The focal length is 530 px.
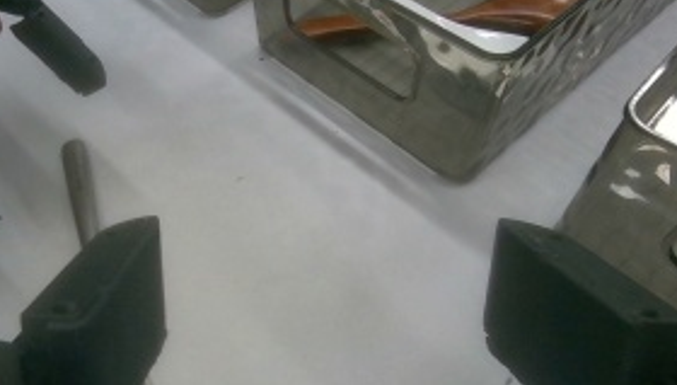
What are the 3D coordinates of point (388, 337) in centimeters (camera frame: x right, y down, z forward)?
(1.9, 5.8, 21.3)

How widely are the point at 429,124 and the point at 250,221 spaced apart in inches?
3.63

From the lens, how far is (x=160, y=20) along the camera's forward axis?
0.331 meters

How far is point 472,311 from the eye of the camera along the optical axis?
0.724ft

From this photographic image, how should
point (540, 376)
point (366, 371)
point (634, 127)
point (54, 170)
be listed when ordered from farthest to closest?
point (54, 170), point (366, 371), point (634, 127), point (540, 376)

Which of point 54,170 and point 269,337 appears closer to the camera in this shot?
point 269,337

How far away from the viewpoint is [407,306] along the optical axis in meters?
0.221

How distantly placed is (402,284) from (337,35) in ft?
0.511

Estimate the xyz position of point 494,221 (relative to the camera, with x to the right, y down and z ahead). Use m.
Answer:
(0.069, 0.013, 0.246)

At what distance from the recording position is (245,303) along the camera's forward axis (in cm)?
22.0

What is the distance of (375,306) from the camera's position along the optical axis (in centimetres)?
22.1

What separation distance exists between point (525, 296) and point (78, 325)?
0.070 meters

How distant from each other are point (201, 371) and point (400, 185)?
0.125 meters

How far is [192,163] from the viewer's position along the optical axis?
10.37 inches

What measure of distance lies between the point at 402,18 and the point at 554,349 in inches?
6.15

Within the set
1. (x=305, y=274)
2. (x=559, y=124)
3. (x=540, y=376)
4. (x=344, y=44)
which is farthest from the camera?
(x=344, y=44)

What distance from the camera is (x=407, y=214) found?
0.812ft

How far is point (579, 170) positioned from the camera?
0.263 metres

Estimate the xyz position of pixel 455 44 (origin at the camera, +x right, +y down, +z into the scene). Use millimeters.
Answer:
(42, -54, 202)

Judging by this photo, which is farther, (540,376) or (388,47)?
(388,47)

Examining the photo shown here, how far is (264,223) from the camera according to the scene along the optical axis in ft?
0.797

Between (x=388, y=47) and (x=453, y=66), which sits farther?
(x=388, y=47)
